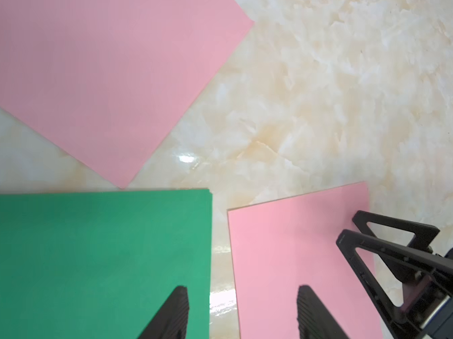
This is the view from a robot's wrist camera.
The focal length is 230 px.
Question: Can you confirm the pink paper near x=94, y=55 lies to the right of the end effector? Return JSON.
Answer: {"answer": false}

Question: Homework: in the wrist camera image, how far above or below the gripper axis is the pink paper near x=94, y=55 in centimetres? No need to be exact. Return JSON. Positive means up.
Answer: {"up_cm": 9}

Question: Determine the left-right offset of the green paper near x=54, y=273 from the fingertips. (Unit: centimetres) No need to be exact. Return JSON. Positive means right.
Answer: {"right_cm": -13}

Question: Along the approach vector, what's the offset from the TCP to the green paper near x=54, y=273 in centimetres? No need to be exact. Return JSON.
Answer: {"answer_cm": 4}

